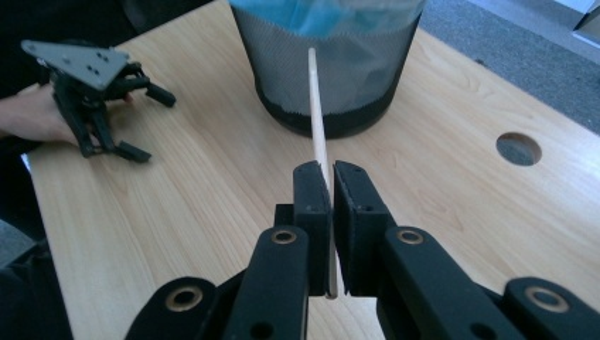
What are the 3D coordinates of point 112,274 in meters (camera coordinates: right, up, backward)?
(-0.204, -0.114, -0.333)

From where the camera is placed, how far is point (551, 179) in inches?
13.44

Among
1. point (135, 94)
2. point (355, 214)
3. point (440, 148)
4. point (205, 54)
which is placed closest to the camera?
point (355, 214)

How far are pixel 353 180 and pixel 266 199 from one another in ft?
0.907

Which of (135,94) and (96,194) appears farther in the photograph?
(135,94)

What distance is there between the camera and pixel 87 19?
110.3 cm

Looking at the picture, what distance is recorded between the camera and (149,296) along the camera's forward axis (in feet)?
1.040

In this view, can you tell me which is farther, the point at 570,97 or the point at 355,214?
the point at 570,97

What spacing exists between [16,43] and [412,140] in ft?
4.322

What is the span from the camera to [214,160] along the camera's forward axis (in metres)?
0.397

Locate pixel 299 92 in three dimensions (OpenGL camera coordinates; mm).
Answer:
(0, 85, -340)

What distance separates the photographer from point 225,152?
0.403 meters

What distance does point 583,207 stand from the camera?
0.322 m

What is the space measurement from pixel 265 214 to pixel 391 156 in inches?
6.59

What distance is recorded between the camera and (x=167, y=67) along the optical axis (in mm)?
503

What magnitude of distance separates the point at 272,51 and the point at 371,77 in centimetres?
10.7

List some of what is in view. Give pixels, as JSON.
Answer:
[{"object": "stick", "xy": [316, 121]}]

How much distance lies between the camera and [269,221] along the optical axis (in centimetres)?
34.7
